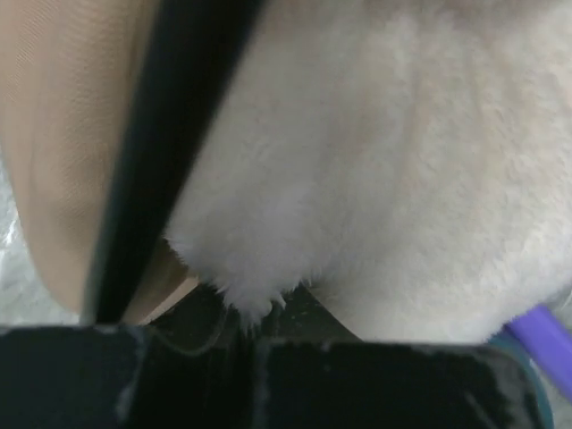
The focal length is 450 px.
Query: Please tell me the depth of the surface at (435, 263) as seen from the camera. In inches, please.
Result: 4.7 in
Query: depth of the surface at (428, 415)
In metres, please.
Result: 0.031 m
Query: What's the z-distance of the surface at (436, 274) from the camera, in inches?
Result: 4.7 in
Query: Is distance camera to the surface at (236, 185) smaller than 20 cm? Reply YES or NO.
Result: YES
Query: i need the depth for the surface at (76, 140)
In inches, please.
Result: 3.6 in
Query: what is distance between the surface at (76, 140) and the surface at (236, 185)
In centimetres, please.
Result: 3.5 cm
